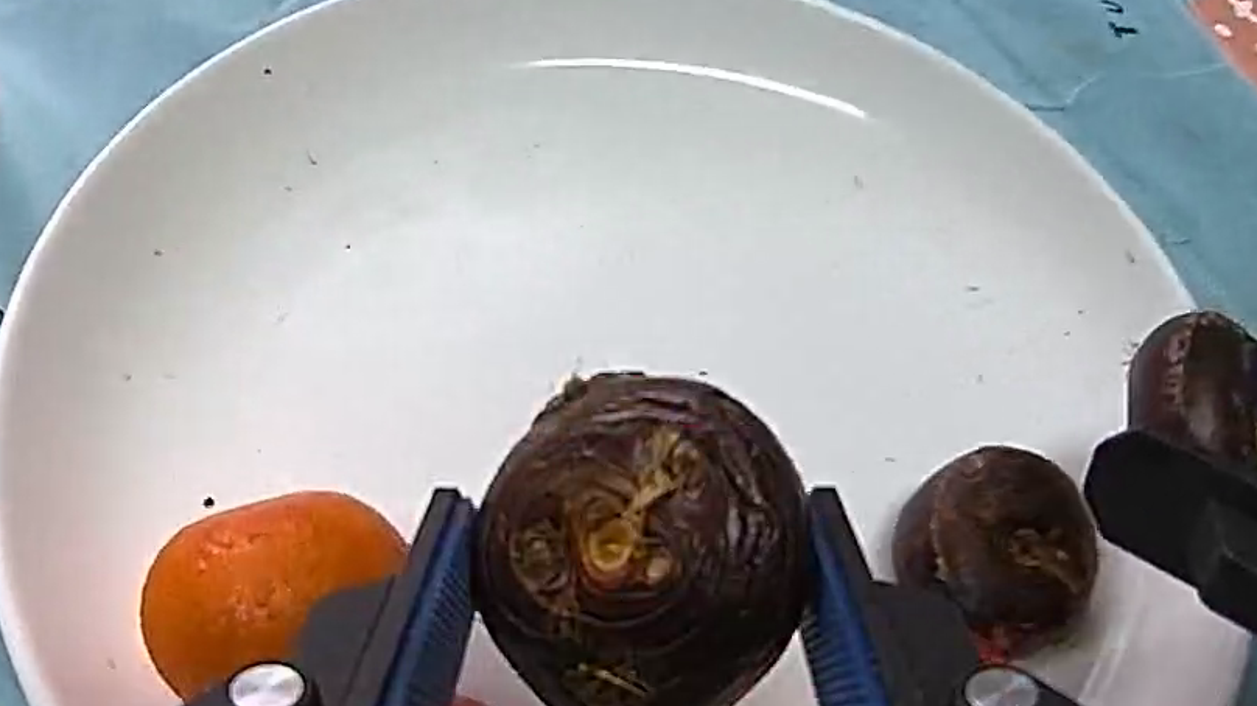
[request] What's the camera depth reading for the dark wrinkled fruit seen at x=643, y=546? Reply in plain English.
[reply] Approximately 10.5 cm.
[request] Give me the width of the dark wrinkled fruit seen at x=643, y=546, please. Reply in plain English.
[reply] Close to 4.2 cm.
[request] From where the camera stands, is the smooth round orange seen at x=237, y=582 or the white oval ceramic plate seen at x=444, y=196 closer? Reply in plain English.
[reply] Looks like the smooth round orange.
